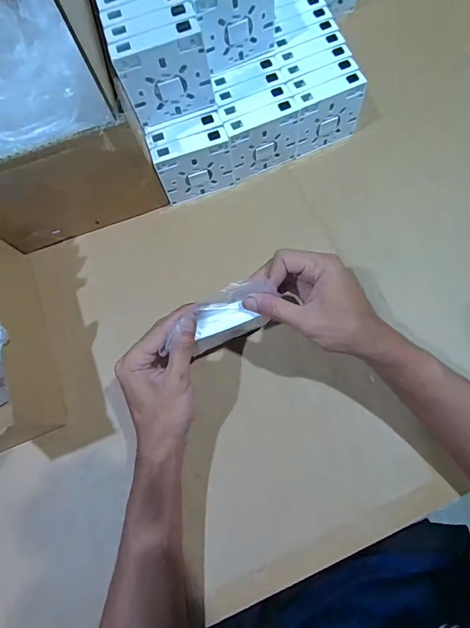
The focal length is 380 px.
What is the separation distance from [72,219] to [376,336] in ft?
1.202

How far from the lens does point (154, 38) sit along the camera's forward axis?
34.0 cm

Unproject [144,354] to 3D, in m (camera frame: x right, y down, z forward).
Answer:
(-0.079, 0.034, 0.347)

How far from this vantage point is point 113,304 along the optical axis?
465 mm

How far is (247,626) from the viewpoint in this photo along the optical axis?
1.362 ft

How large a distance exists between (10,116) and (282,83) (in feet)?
0.982

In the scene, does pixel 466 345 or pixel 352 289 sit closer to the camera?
pixel 352 289

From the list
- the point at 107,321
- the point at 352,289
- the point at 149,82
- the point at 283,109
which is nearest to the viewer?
the point at 352,289

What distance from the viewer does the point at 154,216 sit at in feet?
1.588

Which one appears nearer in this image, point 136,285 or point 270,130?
point 270,130

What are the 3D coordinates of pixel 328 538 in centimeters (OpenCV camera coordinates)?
(9.2, 21.4, 37.5)

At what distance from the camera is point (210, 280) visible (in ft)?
1.546

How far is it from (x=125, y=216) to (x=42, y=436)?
0.268 m

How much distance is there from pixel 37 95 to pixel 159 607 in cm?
51.3

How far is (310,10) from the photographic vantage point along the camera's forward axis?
44.5cm

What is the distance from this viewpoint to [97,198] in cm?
44.5

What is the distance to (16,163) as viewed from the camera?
1.176 feet

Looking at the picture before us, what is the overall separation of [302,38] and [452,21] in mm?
267

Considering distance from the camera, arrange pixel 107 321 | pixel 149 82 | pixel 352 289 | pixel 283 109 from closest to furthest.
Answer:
pixel 352 289
pixel 149 82
pixel 283 109
pixel 107 321

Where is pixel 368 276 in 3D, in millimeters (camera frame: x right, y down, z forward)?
(159, -46, 443)

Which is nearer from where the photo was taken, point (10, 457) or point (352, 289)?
point (352, 289)

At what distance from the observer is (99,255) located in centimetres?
48.1

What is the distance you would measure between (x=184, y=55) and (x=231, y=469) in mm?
411
